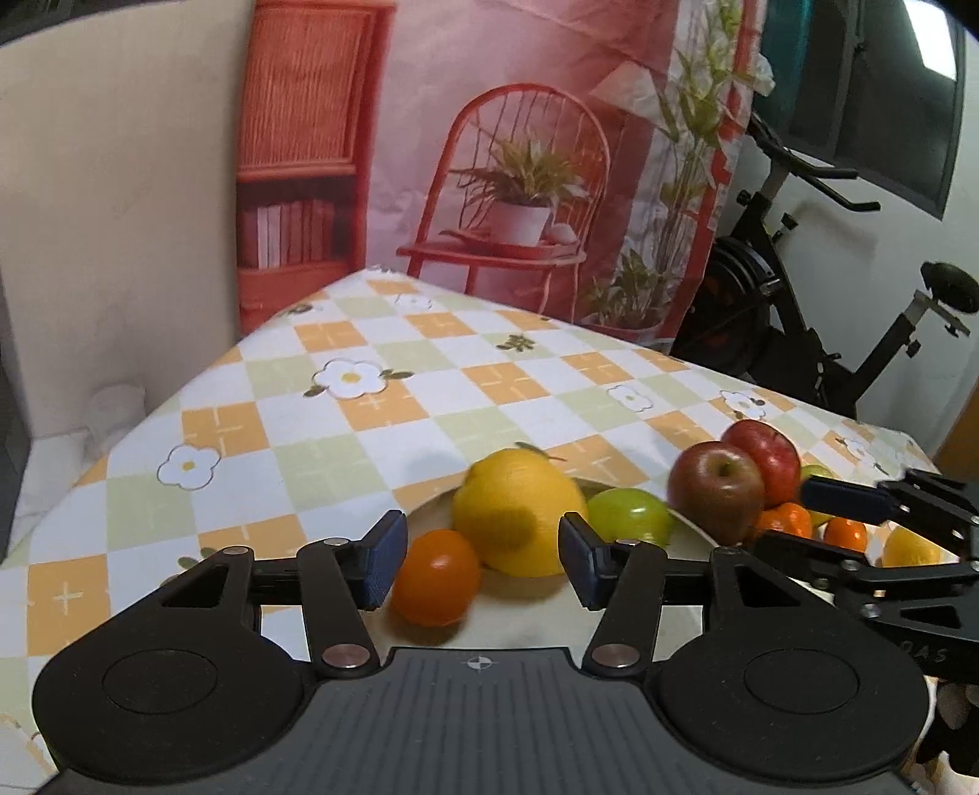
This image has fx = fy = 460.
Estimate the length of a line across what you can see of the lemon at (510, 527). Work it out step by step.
Actual size ≈ 5.9 cm
Edge pixels: (492, 567), (543, 456)
Size in the image = √((543 - 492)² + (567 - 456)²) = 122 px
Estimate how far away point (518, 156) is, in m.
0.803
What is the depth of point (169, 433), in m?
0.262
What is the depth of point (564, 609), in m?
0.214
